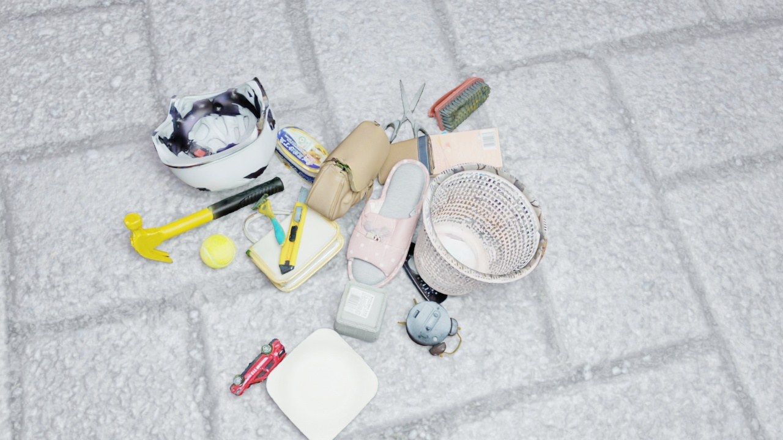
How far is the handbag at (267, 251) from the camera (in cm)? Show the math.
Opposite edges: (247, 249), (341, 249)
Actual size across the line of sight ≈ 18.3 cm
Size in pixels = 341 − 247 = 94 px
Focal length ≈ 560 px
Distance = focal length × actual size / size in pixels = 560 × 18.3 / 94 = 109.0 cm
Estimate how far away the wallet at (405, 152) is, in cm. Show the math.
Opposite edges: (378, 173), (433, 162)
Actual size across the line of sight ≈ 11.4 cm
Size in pixels = √((433 − 378)² + (173 − 162)²) = 56 px
Distance = focal length × actual size / size in pixels = 560 × 11.4 / 56 = 114.0 cm
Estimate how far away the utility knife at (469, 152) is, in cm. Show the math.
Opposite edges: (434, 153), (497, 147)
Actual size across the line of sight ≈ 13.5 cm
Size in pixels = √((497 − 434)² + (153 − 147)²) = 63 px
Distance = focal length × actual size / size in pixels = 560 × 13.5 / 63 = 120.0 cm
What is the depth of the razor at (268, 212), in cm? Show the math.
Opposite edges: (260, 197), (281, 244)
Actual size across the line of sight ≈ 9.8 cm
Size in pixels = √((281 − 260)² + (244 − 197)²) = 51 px
Distance = focal length × actual size / size in pixels = 560 × 9.8 / 51 = 107.6 cm
